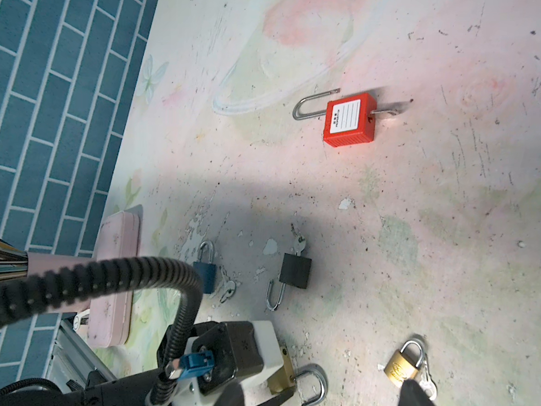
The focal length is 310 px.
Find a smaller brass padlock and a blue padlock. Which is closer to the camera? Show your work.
Smaller brass padlock: pixel (402, 370), depth: about 23.3 cm
Blue padlock: pixel (210, 271), depth: about 38.6 cm
Comparison: 23.3 < 38.6
Closer: smaller brass padlock
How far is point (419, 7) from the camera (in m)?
0.291
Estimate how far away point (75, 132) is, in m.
0.635
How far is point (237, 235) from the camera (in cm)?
38.1
